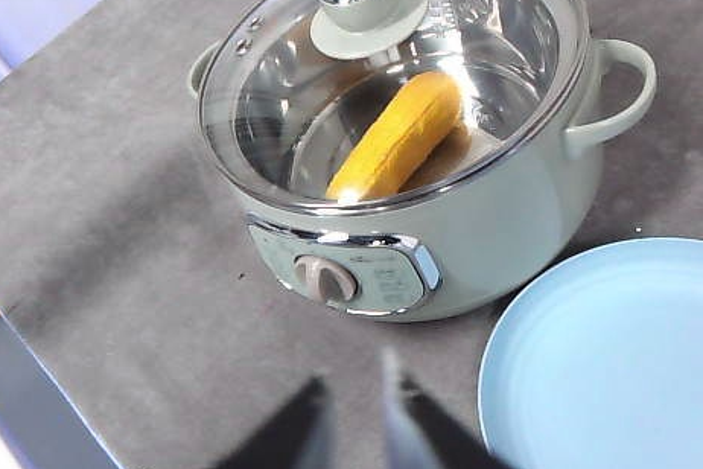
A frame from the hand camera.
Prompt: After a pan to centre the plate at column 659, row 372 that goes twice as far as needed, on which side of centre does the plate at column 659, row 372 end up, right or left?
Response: Left

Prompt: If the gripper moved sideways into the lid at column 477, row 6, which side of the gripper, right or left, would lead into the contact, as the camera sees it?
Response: Right

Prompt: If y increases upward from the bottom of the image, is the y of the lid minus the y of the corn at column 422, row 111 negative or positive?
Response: Positive

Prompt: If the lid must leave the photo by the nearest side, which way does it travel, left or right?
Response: Right

